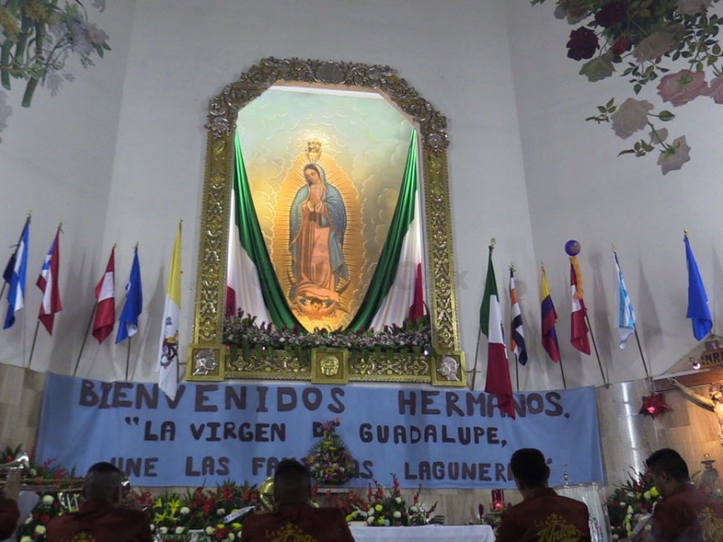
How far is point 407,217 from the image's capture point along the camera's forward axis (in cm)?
1041

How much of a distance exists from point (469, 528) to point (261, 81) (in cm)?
671

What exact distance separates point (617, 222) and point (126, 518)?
7489 millimetres

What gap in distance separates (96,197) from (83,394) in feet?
8.35

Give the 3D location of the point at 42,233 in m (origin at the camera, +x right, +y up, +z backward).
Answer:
(-3.63, 0.43, -8.13)

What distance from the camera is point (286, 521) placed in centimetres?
321

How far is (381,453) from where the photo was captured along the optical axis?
8.35m

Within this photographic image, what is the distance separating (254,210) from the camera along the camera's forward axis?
1016 cm

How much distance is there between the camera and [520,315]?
29.5 ft

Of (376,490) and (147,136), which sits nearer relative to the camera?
(376,490)

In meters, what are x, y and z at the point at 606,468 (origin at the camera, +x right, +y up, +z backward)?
(2.87, -2.31, -8.38)

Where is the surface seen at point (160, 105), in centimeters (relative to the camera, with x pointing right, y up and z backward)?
(-277, 228, -985)

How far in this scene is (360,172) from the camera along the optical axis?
35.9ft

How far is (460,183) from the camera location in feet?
33.7

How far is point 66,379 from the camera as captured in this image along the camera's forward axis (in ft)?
25.6

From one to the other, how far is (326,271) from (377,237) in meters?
0.99

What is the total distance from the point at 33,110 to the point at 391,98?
15.9 feet

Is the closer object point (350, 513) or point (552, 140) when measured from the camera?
point (350, 513)

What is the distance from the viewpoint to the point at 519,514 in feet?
11.1

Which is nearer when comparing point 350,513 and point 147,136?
point 350,513

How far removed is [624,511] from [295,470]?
17.7 ft
